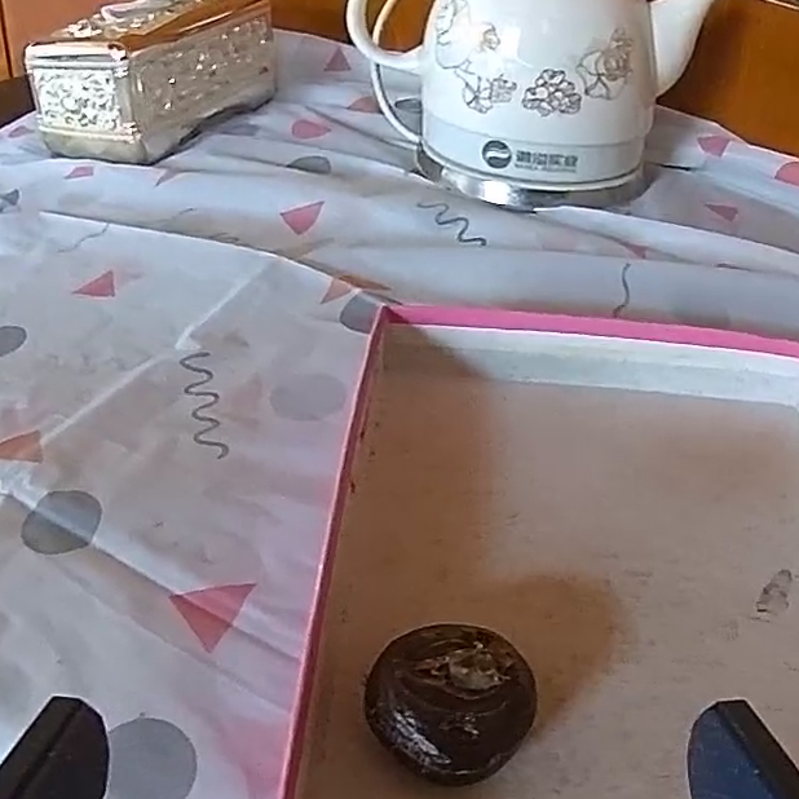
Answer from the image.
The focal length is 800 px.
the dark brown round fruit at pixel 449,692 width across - 4.1 cm
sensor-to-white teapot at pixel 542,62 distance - 39.1 cm
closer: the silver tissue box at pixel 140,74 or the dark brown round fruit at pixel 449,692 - the dark brown round fruit
